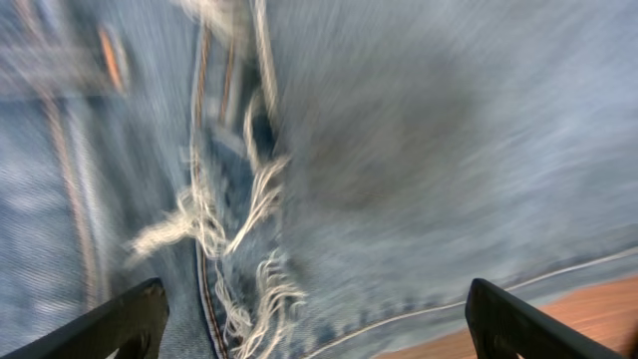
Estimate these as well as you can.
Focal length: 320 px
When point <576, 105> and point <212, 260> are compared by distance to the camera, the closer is point <212, 260>.
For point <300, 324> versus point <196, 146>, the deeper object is point <300, 324>.
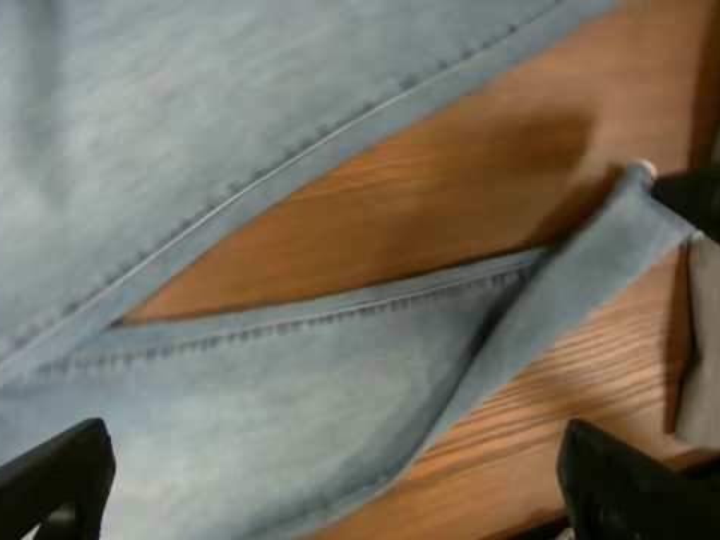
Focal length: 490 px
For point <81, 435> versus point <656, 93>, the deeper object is point <656, 93>.
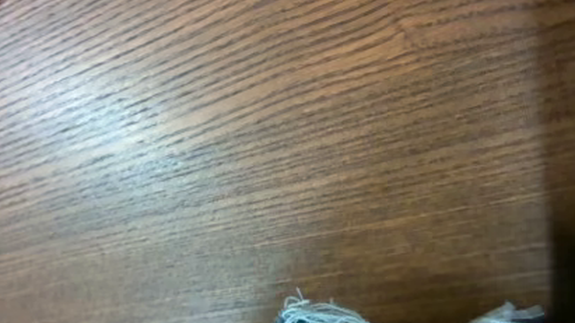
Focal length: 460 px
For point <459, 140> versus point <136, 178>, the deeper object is point <136, 178>.
